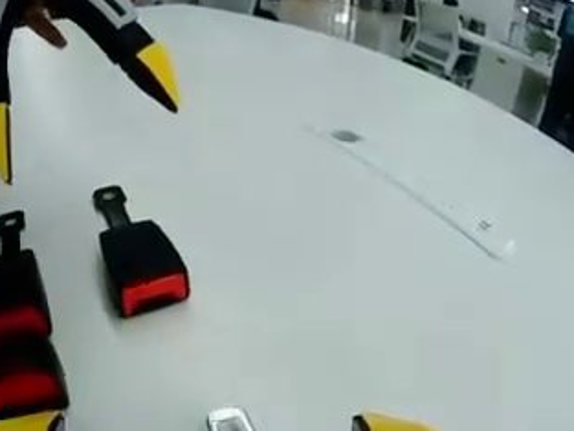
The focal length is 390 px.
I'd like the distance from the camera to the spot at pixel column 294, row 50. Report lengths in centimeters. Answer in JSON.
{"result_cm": 97.5}

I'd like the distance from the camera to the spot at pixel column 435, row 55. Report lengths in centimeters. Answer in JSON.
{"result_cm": 253.7}

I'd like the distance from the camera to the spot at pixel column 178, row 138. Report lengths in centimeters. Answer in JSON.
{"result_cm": 46.8}

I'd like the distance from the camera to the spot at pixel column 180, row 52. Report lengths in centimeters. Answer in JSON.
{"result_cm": 85.5}

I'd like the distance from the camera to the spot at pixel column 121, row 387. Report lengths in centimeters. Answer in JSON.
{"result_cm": 19.7}

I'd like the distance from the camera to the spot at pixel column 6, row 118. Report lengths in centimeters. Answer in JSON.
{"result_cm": 18.1}

